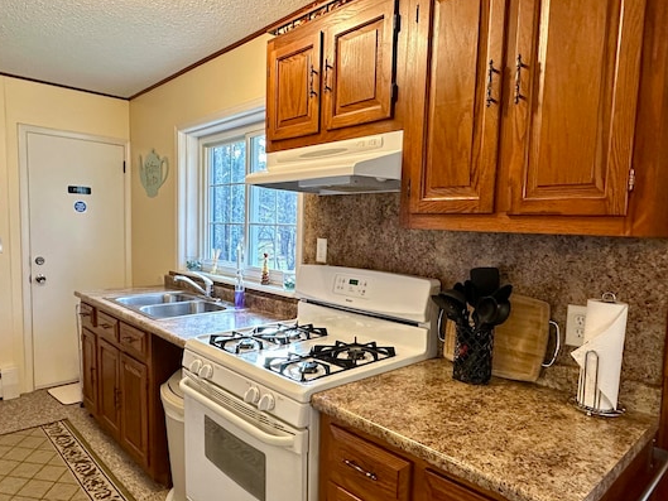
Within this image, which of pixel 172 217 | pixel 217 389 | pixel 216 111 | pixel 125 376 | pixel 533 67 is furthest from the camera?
pixel 172 217

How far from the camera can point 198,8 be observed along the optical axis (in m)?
2.32

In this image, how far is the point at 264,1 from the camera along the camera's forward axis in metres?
2.25

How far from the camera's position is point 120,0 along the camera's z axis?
7.39ft

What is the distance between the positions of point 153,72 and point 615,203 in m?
3.20

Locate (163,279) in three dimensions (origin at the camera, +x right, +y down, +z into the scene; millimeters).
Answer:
(-1340, 233, 3613)

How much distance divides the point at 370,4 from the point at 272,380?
1310mm

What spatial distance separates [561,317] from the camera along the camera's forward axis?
4.63 ft

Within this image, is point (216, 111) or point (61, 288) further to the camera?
point (61, 288)

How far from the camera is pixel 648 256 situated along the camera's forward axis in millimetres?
1235

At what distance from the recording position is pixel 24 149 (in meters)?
3.54

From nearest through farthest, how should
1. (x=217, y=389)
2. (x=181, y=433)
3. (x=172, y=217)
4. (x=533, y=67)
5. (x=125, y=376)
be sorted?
(x=533, y=67)
(x=217, y=389)
(x=181, y=433)
(x=125, y=376)
(x=172, y=217)

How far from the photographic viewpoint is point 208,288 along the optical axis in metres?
2.96

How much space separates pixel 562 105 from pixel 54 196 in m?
3.79

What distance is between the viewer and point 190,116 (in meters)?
3.21

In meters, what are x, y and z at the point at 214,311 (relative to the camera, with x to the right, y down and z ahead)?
(-0.74, 0.38, 2.82)

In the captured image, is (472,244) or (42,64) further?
(42,64)

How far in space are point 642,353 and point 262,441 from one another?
1127mm

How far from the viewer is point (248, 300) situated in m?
2.75

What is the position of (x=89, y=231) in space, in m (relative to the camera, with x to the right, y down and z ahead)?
(-2.05, -0.15, 3.88)

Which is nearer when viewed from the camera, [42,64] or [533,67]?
[533,67]

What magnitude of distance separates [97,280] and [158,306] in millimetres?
1476

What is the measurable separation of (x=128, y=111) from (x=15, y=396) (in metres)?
2.46
